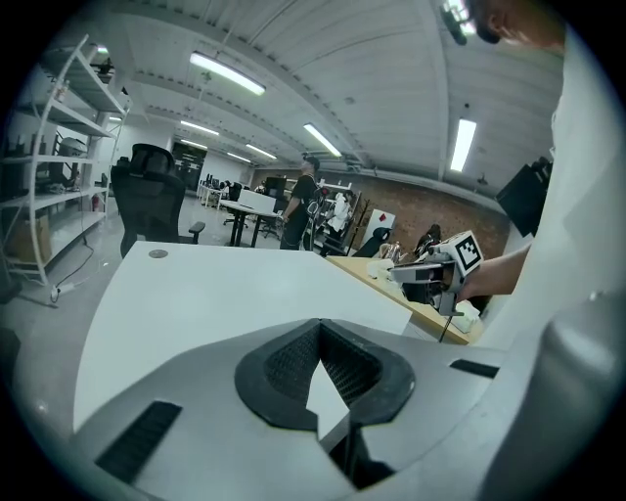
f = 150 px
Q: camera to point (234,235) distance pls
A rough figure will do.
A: 252 cm
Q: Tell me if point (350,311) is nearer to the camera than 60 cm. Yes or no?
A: yes
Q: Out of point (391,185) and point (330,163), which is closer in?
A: point (391,185)
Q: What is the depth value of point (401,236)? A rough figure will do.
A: 335 cm
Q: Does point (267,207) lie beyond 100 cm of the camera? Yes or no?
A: yes
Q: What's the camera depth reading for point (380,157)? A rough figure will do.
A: 320 cm
